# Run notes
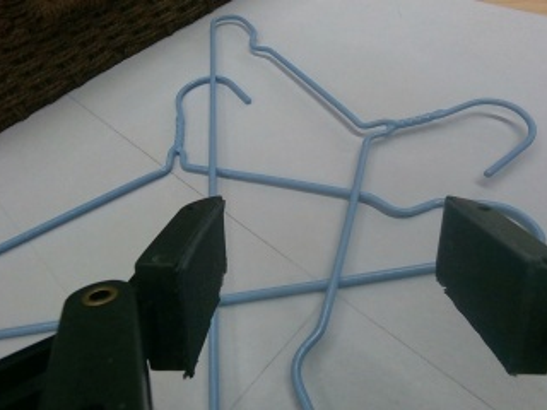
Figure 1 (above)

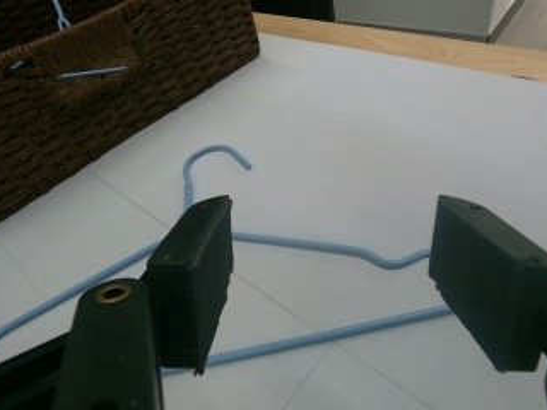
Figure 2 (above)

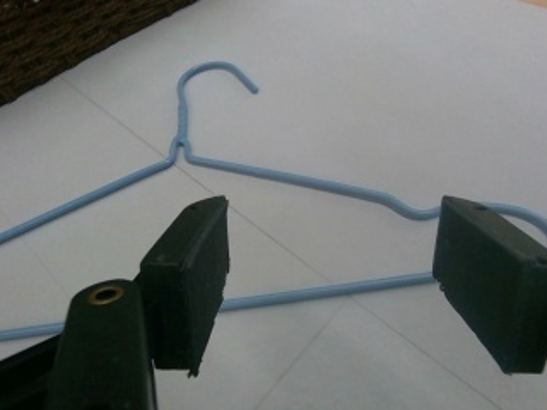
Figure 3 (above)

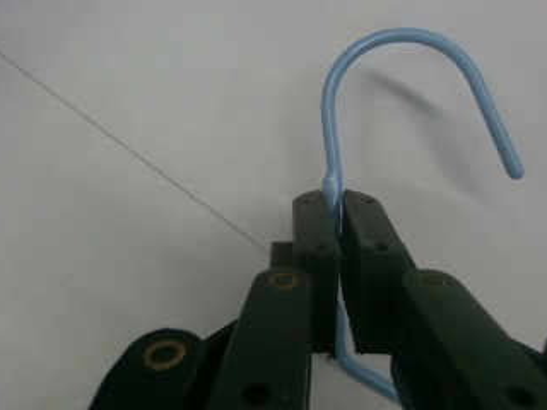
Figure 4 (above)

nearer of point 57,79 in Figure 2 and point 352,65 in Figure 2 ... point 57,79 in Figure 2
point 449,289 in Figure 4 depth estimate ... 0.063m
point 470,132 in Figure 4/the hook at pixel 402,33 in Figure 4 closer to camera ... the hook at pixel 402,33 in Figure 4
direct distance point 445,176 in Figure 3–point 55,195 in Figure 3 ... 0.238m
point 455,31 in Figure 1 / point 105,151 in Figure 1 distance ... 0.294m
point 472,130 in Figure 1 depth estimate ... 0.230m
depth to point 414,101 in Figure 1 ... 0.256m
